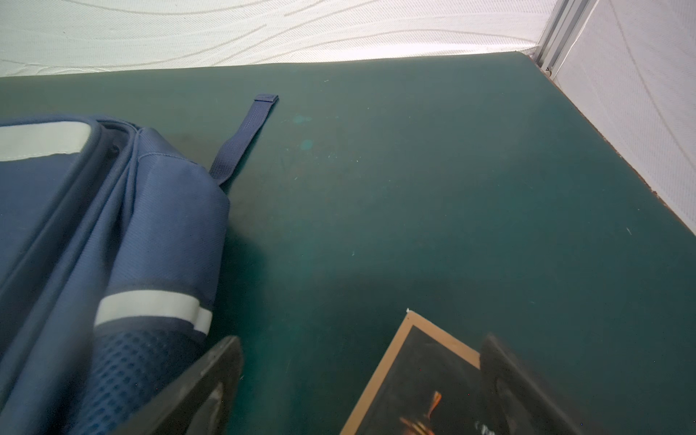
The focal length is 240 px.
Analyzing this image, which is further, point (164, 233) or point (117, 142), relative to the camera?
point (117, 142)

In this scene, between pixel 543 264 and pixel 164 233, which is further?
pixel 543 264

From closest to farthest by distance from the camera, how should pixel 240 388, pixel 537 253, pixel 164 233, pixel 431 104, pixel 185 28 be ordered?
pixel 240 388 < pixel 164 233 < pixel 537 253 < pixel 431 104 < pixel 185 28

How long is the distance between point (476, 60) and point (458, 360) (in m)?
0.38

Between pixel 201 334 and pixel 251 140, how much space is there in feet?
0.63

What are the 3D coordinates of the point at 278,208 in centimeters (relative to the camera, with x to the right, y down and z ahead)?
(-6.5, -0.3, 21.0)

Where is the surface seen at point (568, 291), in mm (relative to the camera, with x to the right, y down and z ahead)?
(146, 51, 166)

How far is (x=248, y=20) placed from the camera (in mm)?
334

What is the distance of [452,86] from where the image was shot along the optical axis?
1.045 ft

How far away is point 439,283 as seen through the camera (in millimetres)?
170

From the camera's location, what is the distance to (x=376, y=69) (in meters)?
0.35

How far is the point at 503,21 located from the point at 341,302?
0.42m

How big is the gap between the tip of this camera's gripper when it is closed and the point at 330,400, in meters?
0.06

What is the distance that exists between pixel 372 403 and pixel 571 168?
25.8cm

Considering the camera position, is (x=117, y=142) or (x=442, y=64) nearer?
(x=117, y=142)

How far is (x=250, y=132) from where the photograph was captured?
0.877 ft

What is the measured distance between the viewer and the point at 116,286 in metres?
0.11

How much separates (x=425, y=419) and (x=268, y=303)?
0.365 ft

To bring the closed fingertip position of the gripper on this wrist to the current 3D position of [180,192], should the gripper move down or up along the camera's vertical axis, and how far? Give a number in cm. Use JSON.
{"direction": "up", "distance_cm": 6.1}

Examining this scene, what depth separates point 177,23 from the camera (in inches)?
13.28

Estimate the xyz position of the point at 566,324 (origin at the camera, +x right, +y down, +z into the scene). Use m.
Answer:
(0.134, 0.067, 0.154)

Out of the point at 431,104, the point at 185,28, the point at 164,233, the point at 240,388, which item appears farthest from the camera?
the point at 185,28

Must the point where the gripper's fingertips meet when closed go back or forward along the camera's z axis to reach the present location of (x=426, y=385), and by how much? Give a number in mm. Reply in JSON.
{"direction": "forward", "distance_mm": 42}

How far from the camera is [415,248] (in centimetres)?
18.5

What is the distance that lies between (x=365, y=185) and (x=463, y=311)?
0.12m

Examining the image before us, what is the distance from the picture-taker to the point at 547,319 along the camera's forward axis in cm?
15.6

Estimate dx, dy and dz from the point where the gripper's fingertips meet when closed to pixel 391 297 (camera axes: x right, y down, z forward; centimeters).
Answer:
(2.6, 0.4, 7.1)
